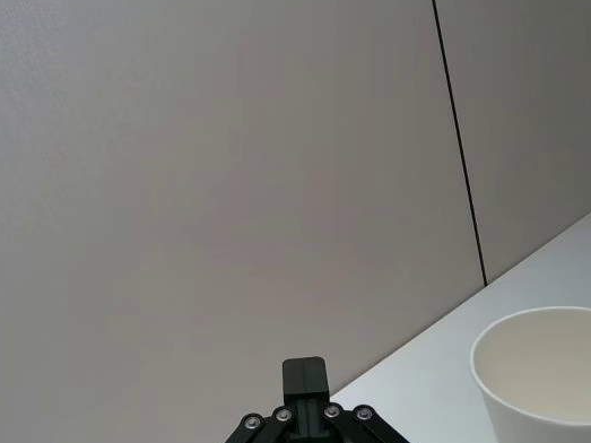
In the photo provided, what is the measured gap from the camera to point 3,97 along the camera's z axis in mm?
253

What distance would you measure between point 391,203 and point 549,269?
223 millimetres

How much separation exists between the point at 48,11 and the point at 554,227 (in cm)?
57.4

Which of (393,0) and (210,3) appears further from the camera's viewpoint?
(393,0)

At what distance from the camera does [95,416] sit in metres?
0.302

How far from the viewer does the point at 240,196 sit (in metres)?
0.337

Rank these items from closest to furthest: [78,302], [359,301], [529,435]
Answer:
[529,435], [78,302], [359,301]

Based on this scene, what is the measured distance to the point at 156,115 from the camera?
29.8 centimetres

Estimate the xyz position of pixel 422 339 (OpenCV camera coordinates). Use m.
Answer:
(0.125, 0.117, 0.443)

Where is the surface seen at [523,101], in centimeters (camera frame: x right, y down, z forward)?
(25.4, -13.4, 49.6)

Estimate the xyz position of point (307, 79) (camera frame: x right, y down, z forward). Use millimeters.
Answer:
(10, -113, 355)

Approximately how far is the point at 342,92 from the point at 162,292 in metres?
0.216

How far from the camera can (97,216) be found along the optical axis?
287 millimetres

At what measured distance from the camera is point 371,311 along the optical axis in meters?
0.420

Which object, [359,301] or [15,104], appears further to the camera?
[359,301]

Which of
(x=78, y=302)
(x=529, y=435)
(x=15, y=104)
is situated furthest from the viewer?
(x=78, y=302)

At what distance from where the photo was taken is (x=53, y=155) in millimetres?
270

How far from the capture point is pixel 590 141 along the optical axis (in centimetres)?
57.6

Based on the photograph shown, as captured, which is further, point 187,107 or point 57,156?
point 187,107

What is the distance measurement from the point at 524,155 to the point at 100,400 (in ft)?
1.604

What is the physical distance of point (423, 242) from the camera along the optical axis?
0.443 metres

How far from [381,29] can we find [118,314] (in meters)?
0.313

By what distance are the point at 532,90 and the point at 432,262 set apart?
234 mm
